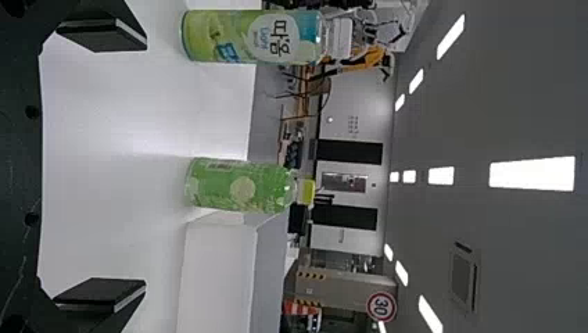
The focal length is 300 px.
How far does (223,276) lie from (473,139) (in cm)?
446.8

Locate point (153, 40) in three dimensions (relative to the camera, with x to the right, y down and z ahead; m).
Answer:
(-0.132, -0.116, 0.278)

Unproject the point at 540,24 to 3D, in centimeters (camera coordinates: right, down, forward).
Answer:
(236.9, -136.3, 286.8)

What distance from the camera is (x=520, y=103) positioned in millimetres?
3025

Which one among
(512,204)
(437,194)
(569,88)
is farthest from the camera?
(437,194)

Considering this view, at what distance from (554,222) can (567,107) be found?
0.933 metres

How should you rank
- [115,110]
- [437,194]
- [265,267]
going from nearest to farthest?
1. [115,110]
2. [265,267]
3. [437,194]

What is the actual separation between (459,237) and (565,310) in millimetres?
1944

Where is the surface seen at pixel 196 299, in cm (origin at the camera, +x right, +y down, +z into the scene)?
(-12.1, 16.5, 36.7)

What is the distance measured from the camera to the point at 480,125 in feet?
12.669

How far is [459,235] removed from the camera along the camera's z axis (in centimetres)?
414.9

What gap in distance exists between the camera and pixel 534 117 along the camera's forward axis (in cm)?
278.5

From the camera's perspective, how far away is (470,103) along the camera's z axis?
4.250 m

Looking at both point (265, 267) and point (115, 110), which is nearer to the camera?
point (115, 110)

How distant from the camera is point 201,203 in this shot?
0.367 meters

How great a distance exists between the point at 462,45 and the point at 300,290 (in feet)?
21.449

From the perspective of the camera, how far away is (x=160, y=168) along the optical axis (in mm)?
308

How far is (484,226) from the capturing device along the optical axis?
348.6cm

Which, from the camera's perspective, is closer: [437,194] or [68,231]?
[68,231]

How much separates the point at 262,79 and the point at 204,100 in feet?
10.870

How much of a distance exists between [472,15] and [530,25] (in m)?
1.717

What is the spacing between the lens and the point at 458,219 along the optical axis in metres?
4.271
